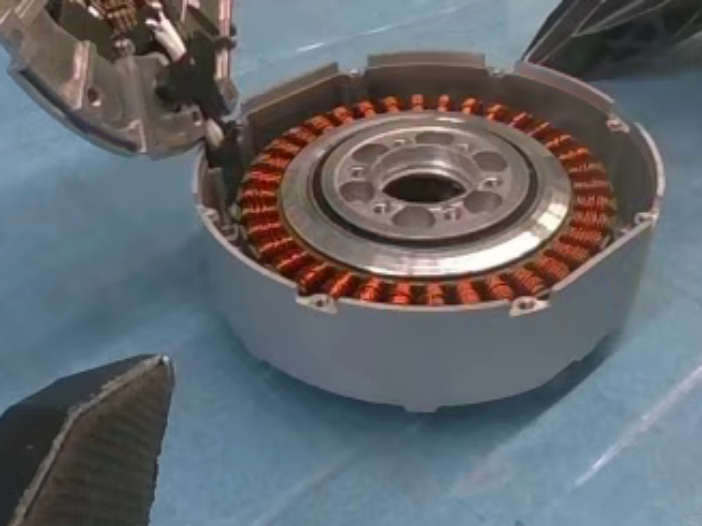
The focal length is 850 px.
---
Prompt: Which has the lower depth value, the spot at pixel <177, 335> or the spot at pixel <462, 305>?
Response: The spot at pixel <462, 305>.

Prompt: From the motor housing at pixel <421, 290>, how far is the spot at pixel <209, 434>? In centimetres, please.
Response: Approx. 5.0 cm.

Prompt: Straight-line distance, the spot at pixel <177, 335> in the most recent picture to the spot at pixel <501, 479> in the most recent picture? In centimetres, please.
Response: Approx. 7.5 cm.

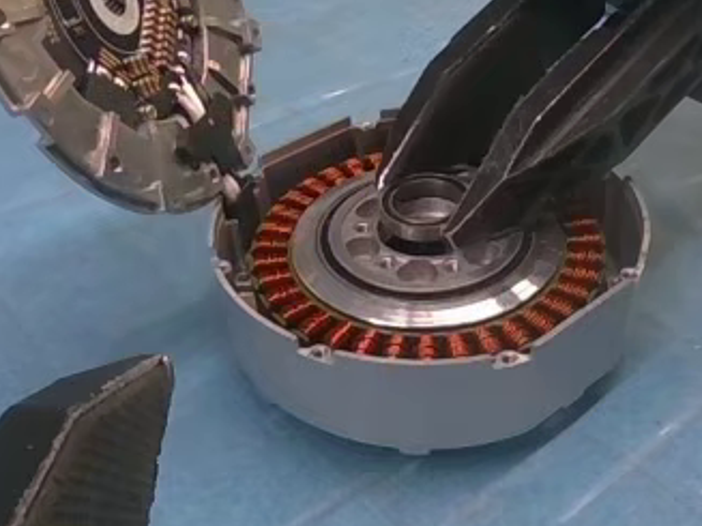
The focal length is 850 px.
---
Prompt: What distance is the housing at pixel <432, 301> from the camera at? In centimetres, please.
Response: Approx. 16.8 cm.

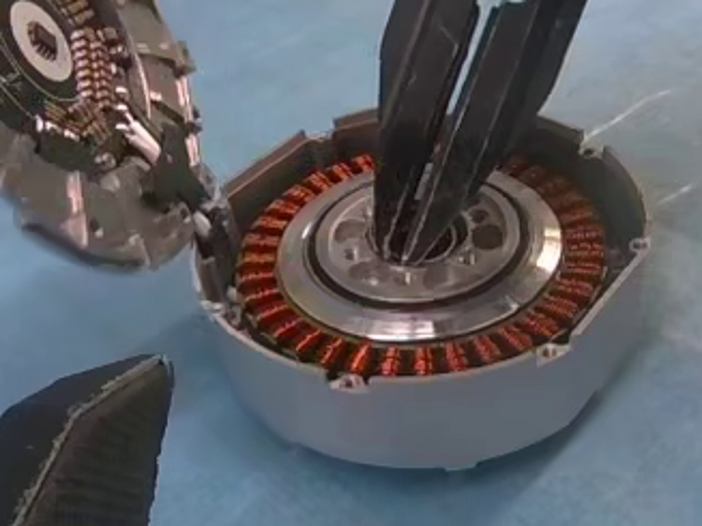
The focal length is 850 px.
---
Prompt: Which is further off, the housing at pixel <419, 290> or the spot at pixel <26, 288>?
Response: The spot at pixel <26, 288>.

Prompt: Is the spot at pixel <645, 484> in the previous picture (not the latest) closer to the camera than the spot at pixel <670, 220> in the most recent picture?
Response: Yes.

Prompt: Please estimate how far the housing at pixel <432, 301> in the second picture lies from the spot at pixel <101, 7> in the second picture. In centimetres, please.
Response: Approx. 8.8 cm.

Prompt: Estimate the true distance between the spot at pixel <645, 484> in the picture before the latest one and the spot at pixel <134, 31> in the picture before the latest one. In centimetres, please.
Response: Approx. 14.0 cm.

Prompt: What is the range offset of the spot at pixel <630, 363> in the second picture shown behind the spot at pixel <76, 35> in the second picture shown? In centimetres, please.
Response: Approx. 2.8 cm.

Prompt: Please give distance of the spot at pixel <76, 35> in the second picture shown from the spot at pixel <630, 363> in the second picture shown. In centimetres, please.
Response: Approx. 13.6 cm.

